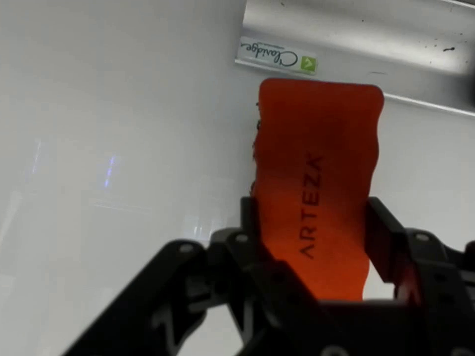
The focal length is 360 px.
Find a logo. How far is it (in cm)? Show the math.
Pixel: (284, 57)
Endpoints: (241, 44), (297, 61)
Span in the image = √((297 - 241)² + (61 - 44)²) = 59 px
True span ≈ 3.6 cm
Distance = focal length · true span / span in the image = 360 · 3.6 / 59 = 22.0 cm
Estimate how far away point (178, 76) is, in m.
0.236
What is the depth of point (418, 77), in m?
0.234
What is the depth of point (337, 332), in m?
0.075
